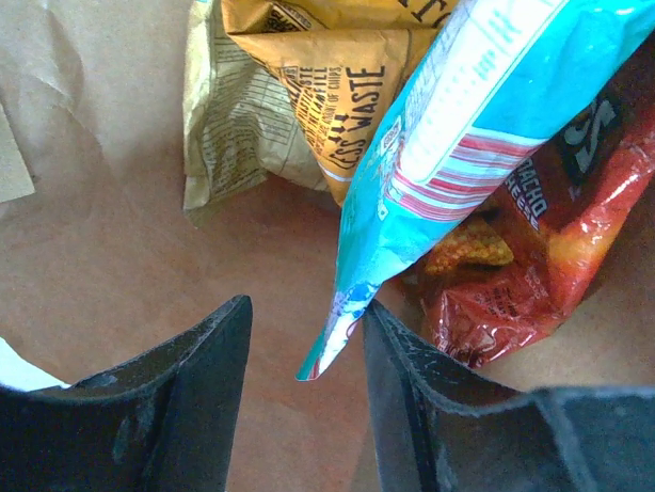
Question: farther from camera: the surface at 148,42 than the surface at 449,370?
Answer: Yes

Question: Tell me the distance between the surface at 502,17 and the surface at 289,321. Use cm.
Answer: Approx. 18.3 cm

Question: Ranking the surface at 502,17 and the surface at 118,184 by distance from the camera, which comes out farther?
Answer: The surface at 118,184

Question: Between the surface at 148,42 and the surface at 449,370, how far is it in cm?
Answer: Approx. 18.5 cm

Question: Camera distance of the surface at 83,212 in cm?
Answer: Approx. 19.2 cm

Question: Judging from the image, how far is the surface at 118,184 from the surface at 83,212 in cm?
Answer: Approx. 2.3 cm

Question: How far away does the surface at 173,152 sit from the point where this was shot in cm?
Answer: Approx. 22.4 cm

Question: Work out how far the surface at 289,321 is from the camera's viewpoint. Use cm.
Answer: Approx. 22.9 cm

